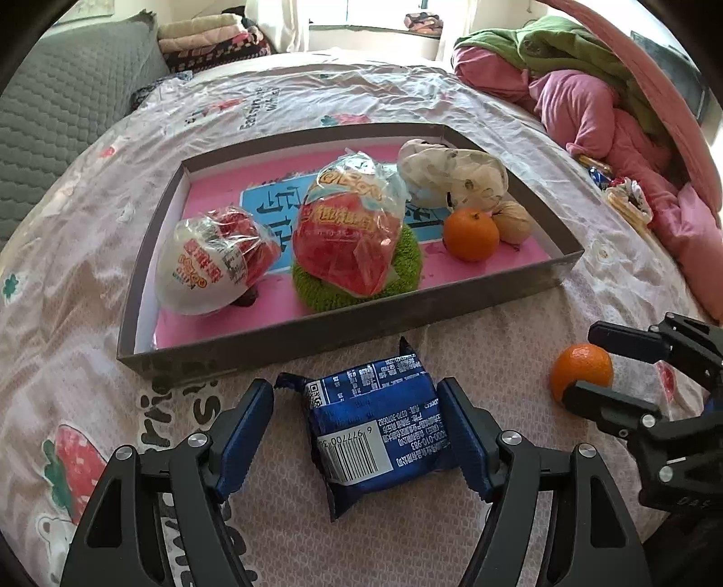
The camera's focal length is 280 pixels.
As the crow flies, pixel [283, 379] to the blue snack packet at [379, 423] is 5 centimeters.
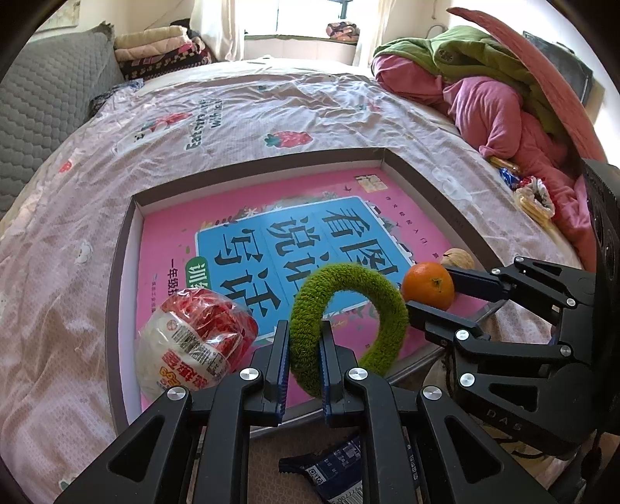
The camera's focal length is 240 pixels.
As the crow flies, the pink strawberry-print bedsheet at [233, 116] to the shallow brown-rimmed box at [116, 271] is 36 centimeters.
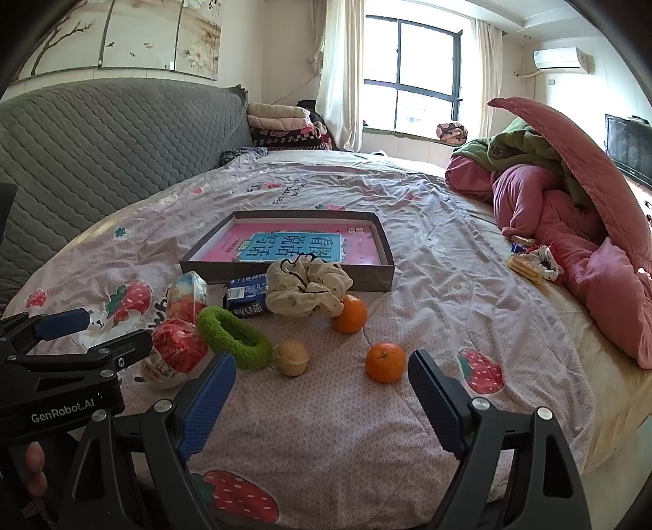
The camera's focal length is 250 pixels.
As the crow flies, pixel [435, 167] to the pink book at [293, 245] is 152 centimeters.
